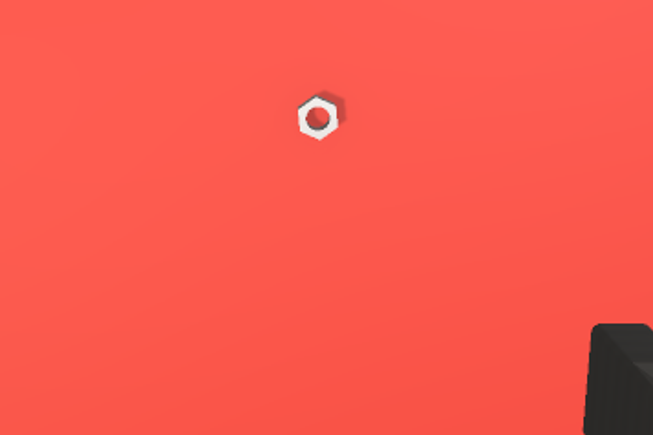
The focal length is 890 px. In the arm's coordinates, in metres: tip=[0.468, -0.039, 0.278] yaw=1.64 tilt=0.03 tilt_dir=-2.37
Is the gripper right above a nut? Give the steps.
Nut: pixel (326, 127)
Where the gripper would land: (270, 108)
Error right in the image ≈ 0.019 m
Error up in the image ≈ -0.005 m
Image right, in the arm's axes = (cos(yaw), sin(yaw)) = (cos(1.64), sin(1.64)) = (-0.069, 0.998)
Image up, in the arm's axes = (-sin(yaw), cos(yaw)) = (-0.998, -0.069)
Move = error right * image right + error up * image up = 0.019 * (-0.069, 0.998) + (-0.005) * (-0.998, -0.069) = (0.004, 0.019) m
Target = tip + move = (0.468, -0.039) + (0.004, 0.019) = (0.472, -0.020) m
Length of the move = sqrt(0.004^2 + 0.019^2) = 0.019 m
Lined up (within 0.02 m)? 0.019 < 0.02, so yes
